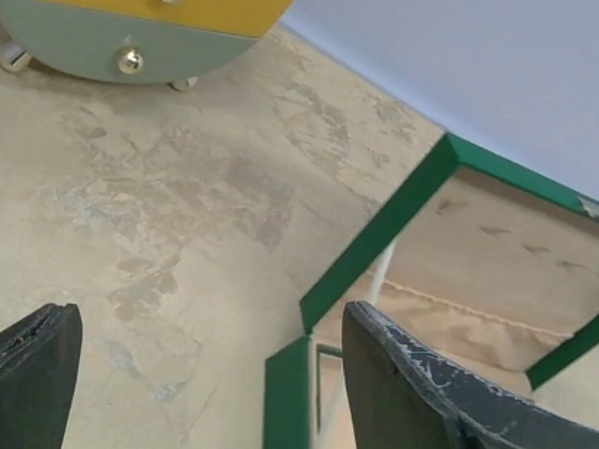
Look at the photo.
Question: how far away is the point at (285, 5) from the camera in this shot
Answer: Roughly 49.0 centimeters.

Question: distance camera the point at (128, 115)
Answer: Roughly 52.6 centimeters.

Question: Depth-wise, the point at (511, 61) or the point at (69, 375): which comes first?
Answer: The point at (69, 375).

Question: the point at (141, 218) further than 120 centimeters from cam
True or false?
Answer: False.

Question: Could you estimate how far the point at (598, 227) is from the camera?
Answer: Roughly 43.1 centimeters.

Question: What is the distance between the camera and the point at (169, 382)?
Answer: Roughly 43.2 centimeters.

